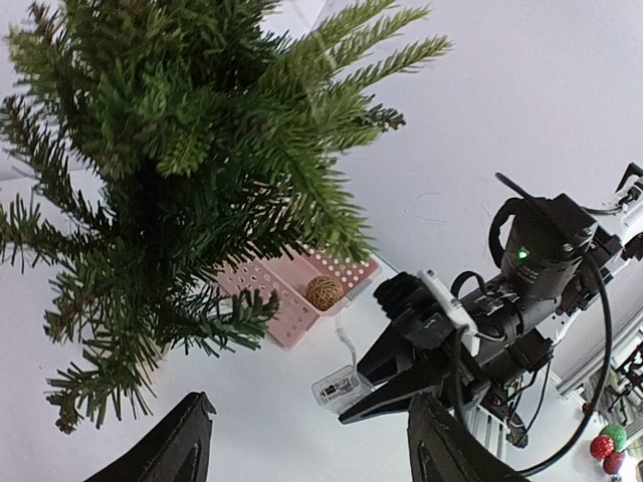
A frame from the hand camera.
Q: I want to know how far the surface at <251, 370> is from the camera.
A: It's roughly 0.367 meters from the lens.
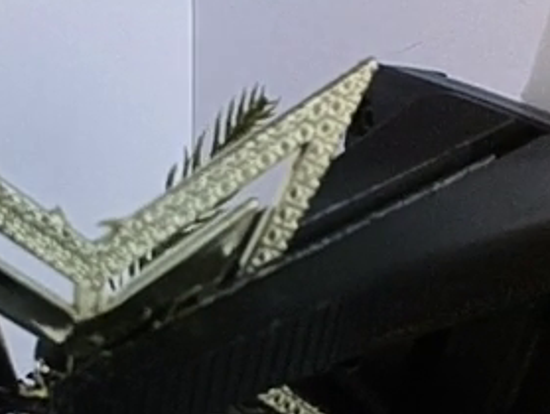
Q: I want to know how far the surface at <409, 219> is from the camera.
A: It's roughly 0.084 meters from the lens.
